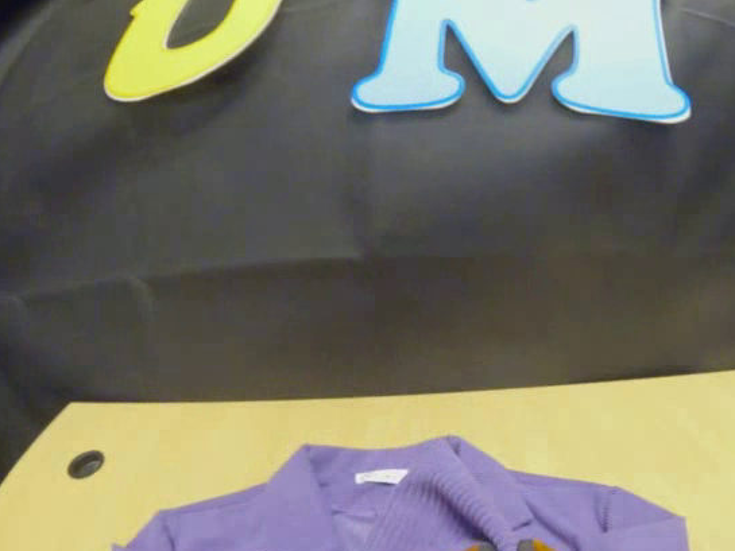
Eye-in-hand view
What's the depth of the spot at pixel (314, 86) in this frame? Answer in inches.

Depth: 19.9 inches.

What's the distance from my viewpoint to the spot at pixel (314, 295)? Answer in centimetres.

About 55.4 centimetres from the camera.

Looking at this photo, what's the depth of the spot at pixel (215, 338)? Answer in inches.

About 23.3 inches.

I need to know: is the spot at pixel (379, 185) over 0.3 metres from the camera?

yep

